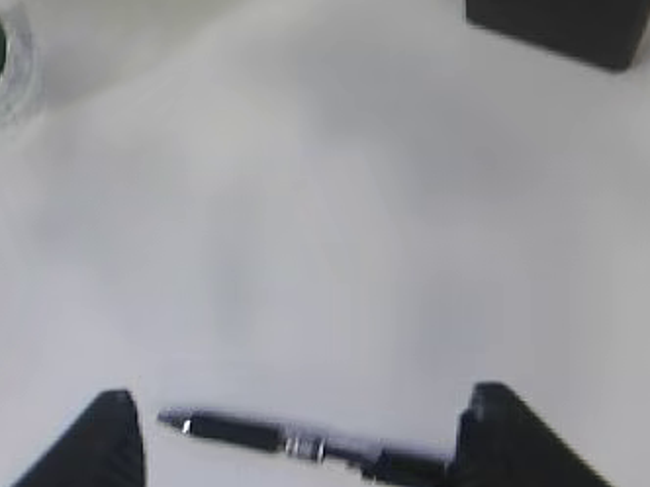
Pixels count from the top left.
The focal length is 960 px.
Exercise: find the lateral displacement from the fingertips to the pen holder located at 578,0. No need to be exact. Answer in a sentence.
The lateral offset of the pen holder located at 578,0 from the gripper fingertips is 11 cm right.
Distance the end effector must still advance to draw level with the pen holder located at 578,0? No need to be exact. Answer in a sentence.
Moving straight along its axis, the tool tip reaches the level of the pen holder located at 578,0 after 26 cm.
